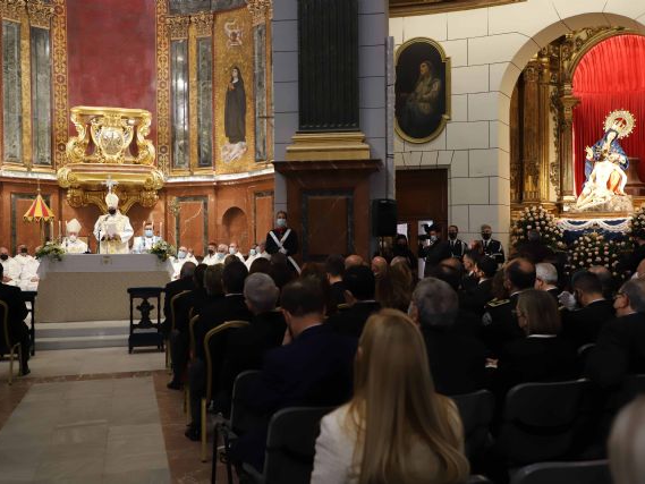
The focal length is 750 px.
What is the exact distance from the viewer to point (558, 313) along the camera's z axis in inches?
137

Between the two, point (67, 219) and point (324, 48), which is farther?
point (67, 219)

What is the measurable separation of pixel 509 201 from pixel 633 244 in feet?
8.82

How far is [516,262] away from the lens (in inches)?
198

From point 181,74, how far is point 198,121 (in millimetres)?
1294

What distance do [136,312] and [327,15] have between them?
16.5ft

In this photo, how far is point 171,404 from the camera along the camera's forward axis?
21.8ft

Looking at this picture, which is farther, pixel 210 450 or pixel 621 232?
pixel 621 232

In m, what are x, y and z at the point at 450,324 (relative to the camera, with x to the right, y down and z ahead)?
(0.56, 0.36, 3.28)

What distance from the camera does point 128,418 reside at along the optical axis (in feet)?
20.0

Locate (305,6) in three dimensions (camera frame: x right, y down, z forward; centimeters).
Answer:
(-21, -295, 944)

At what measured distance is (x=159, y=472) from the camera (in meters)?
4.73

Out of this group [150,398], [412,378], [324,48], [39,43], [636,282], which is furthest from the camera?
[39,43]

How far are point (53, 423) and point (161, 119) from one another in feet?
46.4

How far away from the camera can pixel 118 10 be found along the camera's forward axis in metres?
19.0

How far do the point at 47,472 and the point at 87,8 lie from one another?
16276mm

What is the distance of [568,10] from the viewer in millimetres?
13057

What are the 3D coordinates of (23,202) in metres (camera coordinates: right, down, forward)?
(-6.91, -0.92, 17.41)

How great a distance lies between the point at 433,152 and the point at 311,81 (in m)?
4.99

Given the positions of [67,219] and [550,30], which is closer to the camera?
[550,30]

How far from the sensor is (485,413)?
9.55ft

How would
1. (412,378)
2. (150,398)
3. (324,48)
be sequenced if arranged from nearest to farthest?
1. (412,378)
2. (150,398)
3. (324,48)

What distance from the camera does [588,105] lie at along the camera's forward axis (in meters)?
16.4
